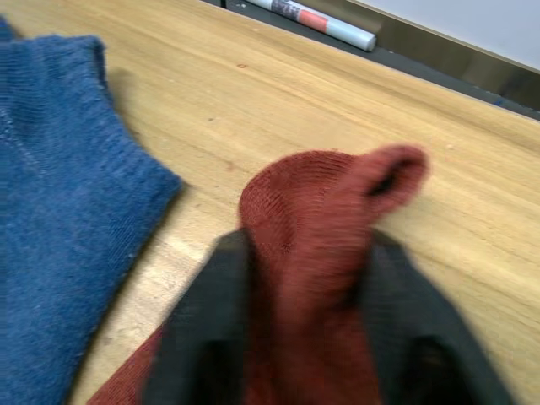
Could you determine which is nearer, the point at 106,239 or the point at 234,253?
the point at 234,253

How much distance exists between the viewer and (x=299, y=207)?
0.321 ft

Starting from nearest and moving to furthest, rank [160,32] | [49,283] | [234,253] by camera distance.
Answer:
[234,253], [49,283], [160,32]

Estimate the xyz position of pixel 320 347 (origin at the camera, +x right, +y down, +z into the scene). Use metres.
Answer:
(0.012, 0.037, 0.081)

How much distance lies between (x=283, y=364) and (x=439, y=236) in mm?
72

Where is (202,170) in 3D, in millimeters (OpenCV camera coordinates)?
(-26, -11, 129)

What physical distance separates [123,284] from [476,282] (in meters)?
0.117

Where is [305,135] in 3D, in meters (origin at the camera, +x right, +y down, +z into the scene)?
(0.014, -0.026, 0.137)

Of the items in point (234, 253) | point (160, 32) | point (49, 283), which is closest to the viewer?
point (234, 253)

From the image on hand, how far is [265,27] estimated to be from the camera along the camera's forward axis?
0.537 ft

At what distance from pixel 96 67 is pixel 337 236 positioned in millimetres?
127

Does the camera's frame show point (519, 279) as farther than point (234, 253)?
Yes

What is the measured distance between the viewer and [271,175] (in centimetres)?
10.5

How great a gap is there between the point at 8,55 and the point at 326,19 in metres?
0.931

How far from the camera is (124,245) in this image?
10.9 cm

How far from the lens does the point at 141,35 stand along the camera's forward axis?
0.164m

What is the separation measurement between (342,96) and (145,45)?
98mm

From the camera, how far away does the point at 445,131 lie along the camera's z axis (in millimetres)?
137

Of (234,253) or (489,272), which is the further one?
(489,272)

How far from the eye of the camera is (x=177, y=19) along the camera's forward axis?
0.168 m

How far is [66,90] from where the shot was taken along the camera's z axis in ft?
0.435

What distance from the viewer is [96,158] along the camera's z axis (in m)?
0.121

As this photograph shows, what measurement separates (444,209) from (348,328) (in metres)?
0.066
